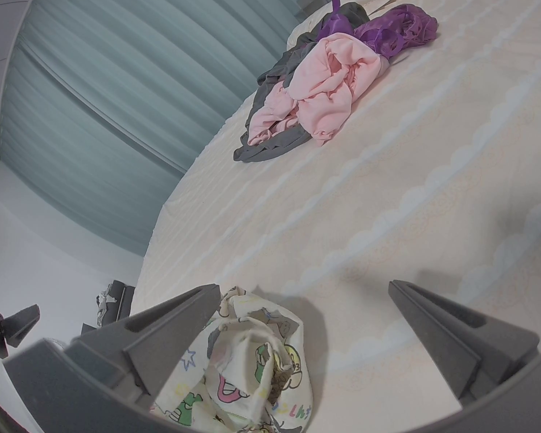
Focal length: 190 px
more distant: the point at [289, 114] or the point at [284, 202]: The point at [289, 114]
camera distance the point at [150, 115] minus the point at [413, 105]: 112.4 cm
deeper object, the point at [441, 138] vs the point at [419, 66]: The point at [419, 66]
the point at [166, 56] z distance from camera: 99.6 cm
